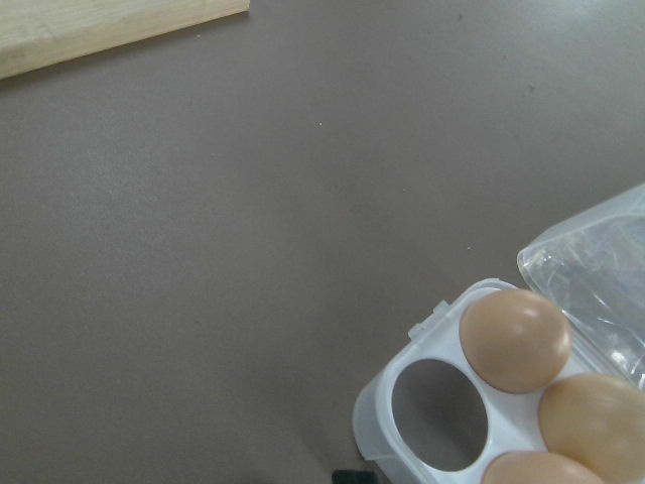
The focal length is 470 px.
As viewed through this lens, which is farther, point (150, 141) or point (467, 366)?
point (150, 141)

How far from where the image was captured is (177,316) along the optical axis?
0.666 feet

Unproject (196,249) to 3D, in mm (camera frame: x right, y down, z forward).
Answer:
(-60, 2, 222)

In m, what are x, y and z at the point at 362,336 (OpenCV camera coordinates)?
(0.019, 0.044, 0.223)

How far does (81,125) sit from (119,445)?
15.8 centimetres

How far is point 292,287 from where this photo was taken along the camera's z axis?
0.743 feet

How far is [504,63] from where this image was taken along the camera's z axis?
1.307 ft

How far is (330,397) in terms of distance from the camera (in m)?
0.204

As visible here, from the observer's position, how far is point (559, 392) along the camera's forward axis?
19.0 cm

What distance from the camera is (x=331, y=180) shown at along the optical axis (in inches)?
10.63

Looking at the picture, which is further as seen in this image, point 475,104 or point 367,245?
point 475,104

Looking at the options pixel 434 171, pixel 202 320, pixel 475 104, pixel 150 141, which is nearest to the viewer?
pixel 202 320

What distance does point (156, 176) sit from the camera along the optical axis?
237 mm

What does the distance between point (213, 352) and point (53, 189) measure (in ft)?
0.352

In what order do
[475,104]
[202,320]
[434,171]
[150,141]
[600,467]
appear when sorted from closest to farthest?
1. [600,467]
2. [202,320]
3. [150,141]
4. [434,171]
5. [475,104]

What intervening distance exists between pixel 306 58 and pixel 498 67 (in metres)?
0.173

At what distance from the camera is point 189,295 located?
0.209m

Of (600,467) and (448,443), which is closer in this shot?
(600,467)

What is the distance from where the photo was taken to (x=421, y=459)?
19.9 centimetres

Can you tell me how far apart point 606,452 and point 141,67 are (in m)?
0.293

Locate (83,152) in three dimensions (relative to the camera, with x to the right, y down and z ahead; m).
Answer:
(-0.118, -0.045, 0.231)

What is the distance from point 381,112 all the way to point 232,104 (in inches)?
3.95

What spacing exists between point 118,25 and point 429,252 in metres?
0.219
